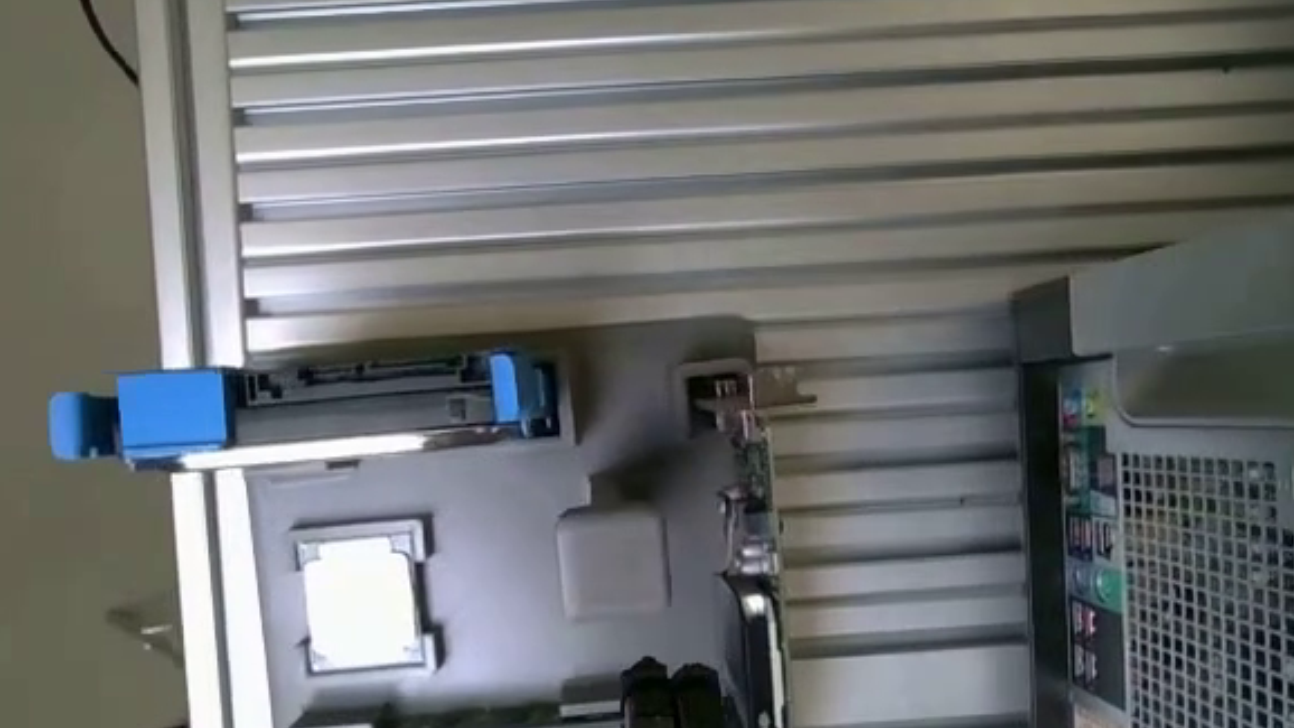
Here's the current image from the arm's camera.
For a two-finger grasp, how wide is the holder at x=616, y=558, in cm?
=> Somewhere near 2.8 centimeters.
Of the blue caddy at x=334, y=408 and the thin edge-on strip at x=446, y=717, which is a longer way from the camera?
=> It would be the thin edge-on strip.
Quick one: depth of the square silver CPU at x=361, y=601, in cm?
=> 35.5 centimeters.
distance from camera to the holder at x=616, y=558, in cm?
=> The holder at x=616, y=558 sits about 22.9 centimeters away.
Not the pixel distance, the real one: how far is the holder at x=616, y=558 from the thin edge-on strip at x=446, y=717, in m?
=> Best guess: 0.177 meters.
